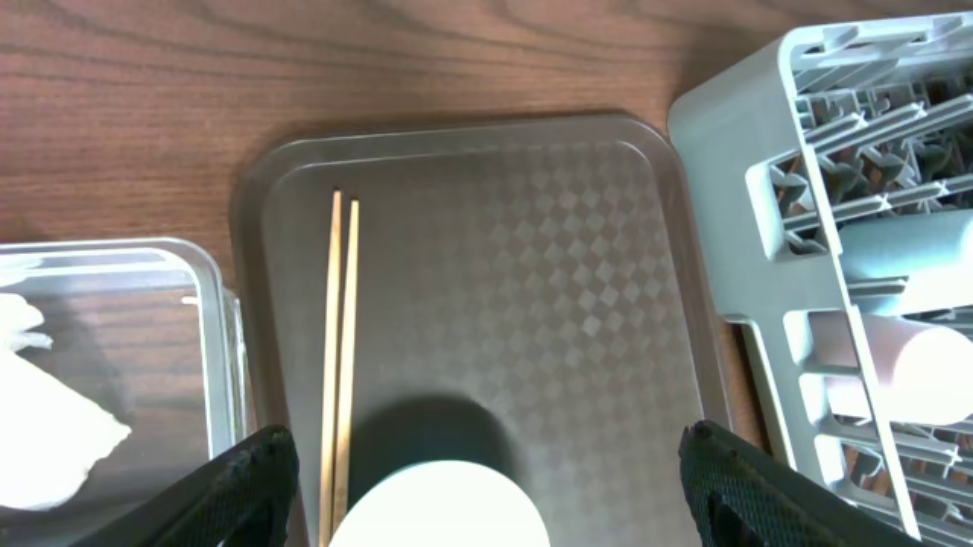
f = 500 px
The approach depth from the fingertips to the brown tray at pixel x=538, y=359 is about 0.196 metres.
